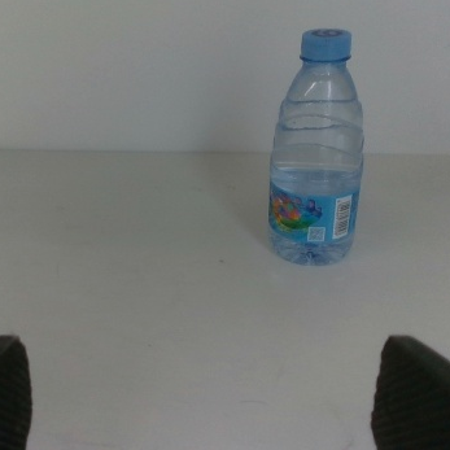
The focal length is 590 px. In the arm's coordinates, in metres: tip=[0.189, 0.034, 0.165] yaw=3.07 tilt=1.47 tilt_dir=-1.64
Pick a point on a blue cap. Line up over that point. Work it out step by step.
Blue cap: pixel (327, 42)
Spot straight below the gripper: below the picture
Gap right in the picture ~ 0.090 m
Gap up in the picture ~ 0.292 m
Picture right, in the arm's axes = (cos(yaw), sin(yaw)) = (cos(3.07), sin(3.07)) = (-0.997, 0.072)
Picture up, in the arm's axes = (-sin(yaw), cos(yaw)) = (-0.072, -0.997)
Move = gap right * picture right + gap up * picture up = 0.090 * (-0.997, 0.072) + 0.292 * (-0.072, -0.997) = (-0.111, -0.285) m
Target = tip + move = (0.189, 0.034) + (-0.111, -0.285) = (0.078, -0.251) m
Distance to move = sqrt((-0.111)**2 + (-0.285)**2) = 0.306 m
Lined up before moving (within 0.02 m)? 0.306 >= 0.02, so no
